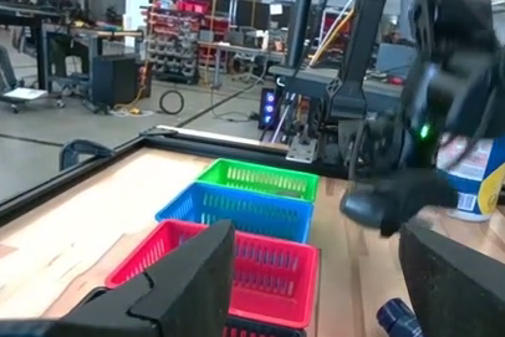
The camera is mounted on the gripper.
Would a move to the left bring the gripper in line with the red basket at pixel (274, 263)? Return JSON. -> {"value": true}
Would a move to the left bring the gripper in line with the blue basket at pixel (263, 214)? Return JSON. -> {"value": true}
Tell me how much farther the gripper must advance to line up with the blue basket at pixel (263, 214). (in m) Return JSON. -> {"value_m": 0.287}
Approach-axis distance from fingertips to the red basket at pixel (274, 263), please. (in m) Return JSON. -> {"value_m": 0.220}
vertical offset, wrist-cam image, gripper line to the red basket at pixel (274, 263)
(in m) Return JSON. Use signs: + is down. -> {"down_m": 0.152}
